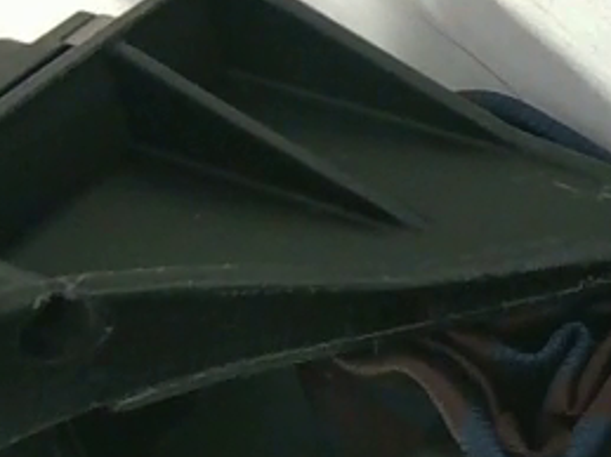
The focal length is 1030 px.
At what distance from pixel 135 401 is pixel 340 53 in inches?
2.37

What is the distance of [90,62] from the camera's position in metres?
0.149

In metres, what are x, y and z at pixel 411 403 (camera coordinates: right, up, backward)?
(0.017, -0.028, -0.161)

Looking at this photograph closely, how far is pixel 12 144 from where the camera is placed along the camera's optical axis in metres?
0.141

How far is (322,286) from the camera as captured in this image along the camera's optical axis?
12.8cm

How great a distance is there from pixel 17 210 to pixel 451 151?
5.8 cm

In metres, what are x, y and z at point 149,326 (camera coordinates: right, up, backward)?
(-0.017, -0.011, -0.122)

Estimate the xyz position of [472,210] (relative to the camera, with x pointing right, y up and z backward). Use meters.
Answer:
(0.023, 0.002, -0.140)

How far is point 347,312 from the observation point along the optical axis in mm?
130

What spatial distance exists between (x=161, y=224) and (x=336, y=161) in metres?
0.026

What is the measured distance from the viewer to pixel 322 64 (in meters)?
0.159

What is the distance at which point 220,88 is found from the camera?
0.166 m

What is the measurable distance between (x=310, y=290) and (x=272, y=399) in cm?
6.0

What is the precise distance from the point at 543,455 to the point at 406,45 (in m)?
0.091

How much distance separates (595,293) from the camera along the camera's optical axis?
5.40 inches

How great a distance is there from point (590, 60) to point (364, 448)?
0.237 feet

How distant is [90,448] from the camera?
0.175 m

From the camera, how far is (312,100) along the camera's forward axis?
16.1 cm
